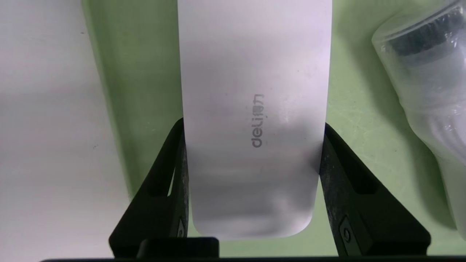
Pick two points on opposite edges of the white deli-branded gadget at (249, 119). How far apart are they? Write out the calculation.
Physical size ~ 6.6 cm
Endpoints: (184, 119), (324, 119)
Size in the image = 324 - 184 = 140 px
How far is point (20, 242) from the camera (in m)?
0.150
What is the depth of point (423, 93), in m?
0.103
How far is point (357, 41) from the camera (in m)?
0.124
